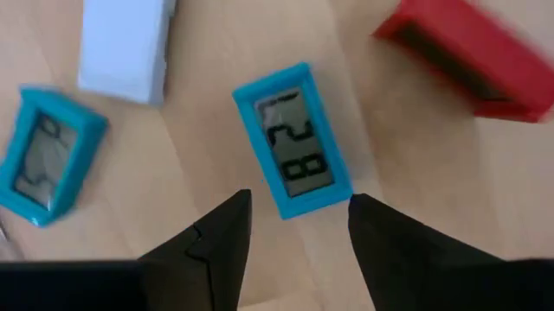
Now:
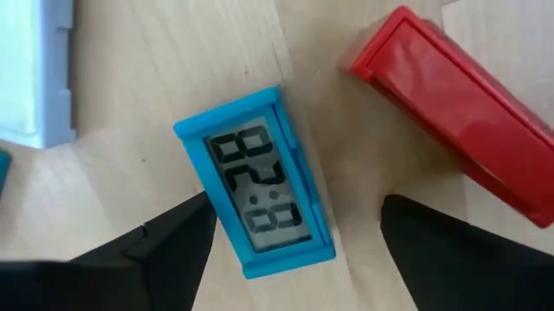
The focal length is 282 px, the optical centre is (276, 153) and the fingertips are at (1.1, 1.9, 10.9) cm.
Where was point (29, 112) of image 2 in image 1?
[140, 78]
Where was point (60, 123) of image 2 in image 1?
[157, 88]
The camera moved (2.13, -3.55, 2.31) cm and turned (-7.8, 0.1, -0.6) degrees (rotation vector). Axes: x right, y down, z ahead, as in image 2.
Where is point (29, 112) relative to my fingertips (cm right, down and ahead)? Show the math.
Match in image 1: (140, 78)
Lens distortion: small
Corrected for the turn = (140, 78) rotated by (7.8, -0.1, 0.6) degrees = (134, 33)
Shift in x = 134 − 29 = 105 px
Pixels from centre = 134 − 276 = -142 px
Depth = (focal length × move right − pixels from centre × move ahead) / shift = (282 × 2.13 − (-142) × 2.31) / 105 = (600.66 − (-328.02)) / 105 = 928.68 / 105 = 8.8 cm
Right of the camera = (x − centre x) × depth / focal length = (29 − 276) × 8.8 / 282 = -7.7 cm
Down from the camera = (y − centre y) × depth / focal length = (112 − 153) × 8.8 / 282 = -1.3 cm
From the fingertips = (right, down, depth) − fingertips = (-7.7, -1.3, 8.8) − (1.1, 1.9, 10.9) = (-8.8, -3.2, -2.1) cm
Would the fingertips close on that exact spot? no
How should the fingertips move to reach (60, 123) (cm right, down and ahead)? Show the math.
Match in image 1: (157, 88)
Lens distortion: small
Corrected for the turn = (157, 88) rotated by (7.8, -0.1, 0.6) degrees = (152, 45)
Shift in x = 152 − 60 = 92 px
Pixels from centre = 152 − 276 = -124 px
Depth = (focal length × move right − pixels from centre × move ahead) / shift = (282 × 2.13 − (-124) × 2.31) / 92 = (600.66 − (-286.44)) / 92 = 887.1 / 92 = 9.6 cm
Right of the camera = (x − centre x) × depth / focal length = (60 − 276) × 9.6 / 282 = -7.4 cm
Down from the camera = (y − centre y) × depth / focal length = (123 − 153) × 9.6 / 282 = -1.0 cm
From the fingertips = (right, down, depth) − fingertips = (-7.4, -1.0, 9.6) − (1.1, 1.9, 10.9) = (-8.5, -2.9, -1.3) cm
Would the fingertips close on that exact spot? no
